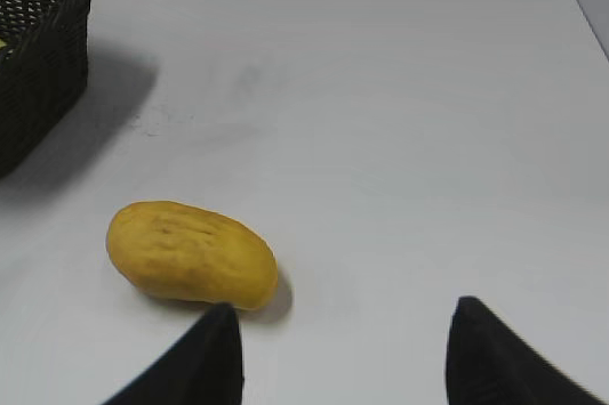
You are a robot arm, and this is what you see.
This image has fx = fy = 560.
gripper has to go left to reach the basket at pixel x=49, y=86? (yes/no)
Yes.
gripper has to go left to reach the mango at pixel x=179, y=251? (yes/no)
Yes.
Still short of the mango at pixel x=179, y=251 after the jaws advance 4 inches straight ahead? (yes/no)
Yes.
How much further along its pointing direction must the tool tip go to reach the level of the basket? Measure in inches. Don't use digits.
Thirteen inches.
